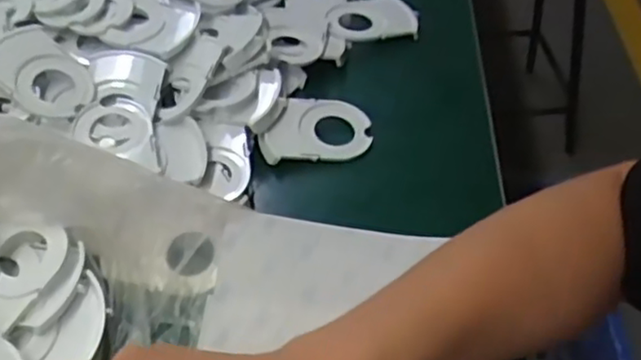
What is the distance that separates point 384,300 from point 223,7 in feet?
0.987

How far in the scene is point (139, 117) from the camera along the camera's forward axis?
43.8cm

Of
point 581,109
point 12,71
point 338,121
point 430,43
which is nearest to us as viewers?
point 12,71

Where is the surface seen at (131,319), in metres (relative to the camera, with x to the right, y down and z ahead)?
(-0.106, 0.078, 0.355)

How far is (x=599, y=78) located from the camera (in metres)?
1.674

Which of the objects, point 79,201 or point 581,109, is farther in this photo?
point 581,109

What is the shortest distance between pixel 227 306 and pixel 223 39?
0.693 feet

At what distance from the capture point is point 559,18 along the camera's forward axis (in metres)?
1.524

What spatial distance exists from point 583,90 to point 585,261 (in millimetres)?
1472

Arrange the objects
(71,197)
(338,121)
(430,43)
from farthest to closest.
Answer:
(430,43)
(338,121)
(71,197)

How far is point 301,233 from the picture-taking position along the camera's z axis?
0.389 metres

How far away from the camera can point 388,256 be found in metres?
0.393

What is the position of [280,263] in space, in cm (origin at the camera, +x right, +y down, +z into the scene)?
(-2.3, 4.8, 37.5)

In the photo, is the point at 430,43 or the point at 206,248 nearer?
the point at 206,248

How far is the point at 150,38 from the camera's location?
474 millimetres

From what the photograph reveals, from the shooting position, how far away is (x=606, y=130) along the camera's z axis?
1.766m

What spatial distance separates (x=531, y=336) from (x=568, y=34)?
136.9 centimetres

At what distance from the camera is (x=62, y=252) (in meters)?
0.361

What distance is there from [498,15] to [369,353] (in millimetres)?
1396

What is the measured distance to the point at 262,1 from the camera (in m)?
0.562

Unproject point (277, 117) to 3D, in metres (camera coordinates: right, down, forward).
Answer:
(-0.031, -0.044, 0.461)
